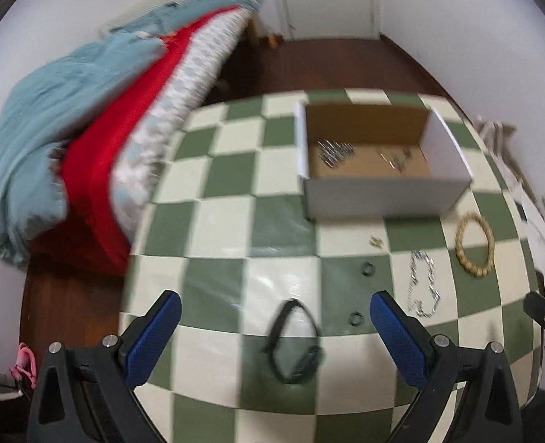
- From where this photo was taken, how far away is the spot at (457, 124)? Roughly is fine.
- 29 cm
- The spot at (294, 91) is further than the spot at (273, 255) by how much? Roughly is fine.
- 91 cm
- What's farther from the viewpoint: the spot at (147, 96) or the spot at (400, 166)?
- The spot at (147, 96)
- Estimate the camera's range to the spot at (240, 298). Roughly is fine.
- 22 cm
- distance camera the spot at (125, 163)
Roughly is fine.
- 34 cm
